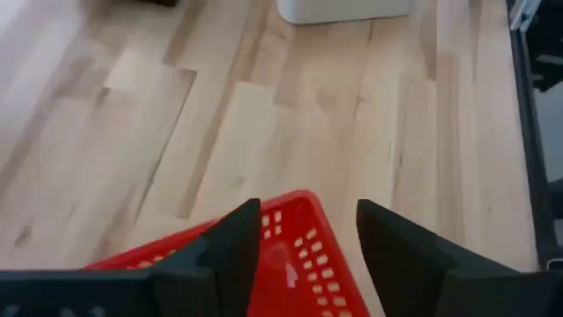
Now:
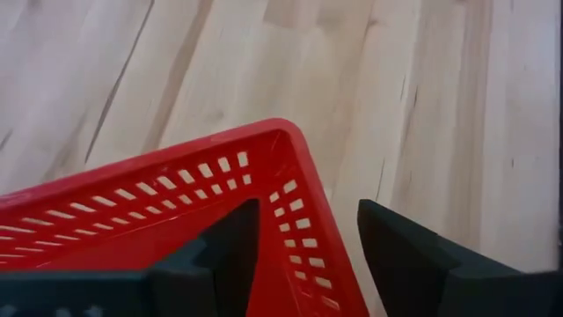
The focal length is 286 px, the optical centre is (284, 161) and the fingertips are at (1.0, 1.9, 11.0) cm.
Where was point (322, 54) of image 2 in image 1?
[322, 127]
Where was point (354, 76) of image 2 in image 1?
[349, 144]
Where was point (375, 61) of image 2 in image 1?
[365, 131]
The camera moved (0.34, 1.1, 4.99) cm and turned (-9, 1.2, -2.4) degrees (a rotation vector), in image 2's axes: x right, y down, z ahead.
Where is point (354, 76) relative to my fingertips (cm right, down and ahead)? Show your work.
In image 1: (349, 144)
Lens distortion: small
Corrected for the turn = (349, 144) rotated by (9, -1.2, 2.4) degrees = (346, 101)
Parallax in y = 101 - 76 = 25 px
Pixels from centre = 101 - 161 = -60 px
Depth = (focal length * move down - pixels from centre * move ahead) / parallax = (286 * 1.1 - (-60) * 4.99) / 25 = (314.6 - (-299.4)) / 25 = 614 / 25 = 24.6 cm
Right of the camera = (x - centre x) * depth / focal length = (354 - 284) * 24.6 / 286 = 6.0 cm
Down from the camera = (y - centre y) * depth / focal length = (76 - 161) * 24.6 / 286 = -7.3 cm
Offset = (right, down, depth) - fingertips = (6.0, -7.3, 24.6) - (1.0, 1.9, 11.0) = (5.0, -9.2, 13.6) cm
Between the fingers? no
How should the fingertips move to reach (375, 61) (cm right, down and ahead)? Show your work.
In image 1: (365, 131)
Lens distortion: small
Corrected for the turn = (365, 131) rotated by (9, -1.2, 2.4) degrees = (363, 88)
Parallax in y = 88 - 61 = 27 px
Pixels from centre = 88 - 161 = -73 px
Depth = (focal length * move down - pixels from centre * move ahead) / parallax = (286 * 1.1 - (-73) * 4.99) / 27 = (314.6 - (-364.27)) / 27 = 678.87 / 27 = 25.1 cm
Right of the camera = (x - centre x) * depth / focal length = (375 - 284) * 25.1 / 286 = 8.0 cm
Down from the camera = (y - centre y) * depth / focal length = (61 - 161) * 25.1 / 286 = -8.8 cm
Offset = (right, down, depth) - fingertips = (8.0, -8.8, 25.1) - (1.0, 1.9, 11.0) = (7.0, -10.7, 14.1) cm
Between the fingers? no
